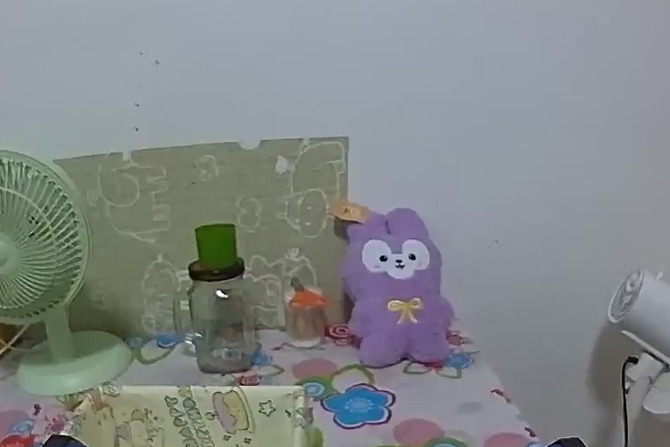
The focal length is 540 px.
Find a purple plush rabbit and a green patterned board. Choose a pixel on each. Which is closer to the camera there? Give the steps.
Purple plush rabbit: at (403, 317), depth ~ 67.7 cm
Green patterned board: at (145, 199), depth ~ 75.9 cm
Compare the depths: 67.7 < 75.9
Closer: purple plush rabbit
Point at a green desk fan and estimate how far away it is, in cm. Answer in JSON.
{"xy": [4, 223], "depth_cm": 52.5}
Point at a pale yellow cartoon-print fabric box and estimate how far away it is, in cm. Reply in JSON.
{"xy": [213, 429], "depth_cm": 46.5}
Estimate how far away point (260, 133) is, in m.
0.736
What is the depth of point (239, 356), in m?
0.693
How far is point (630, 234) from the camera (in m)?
0.812
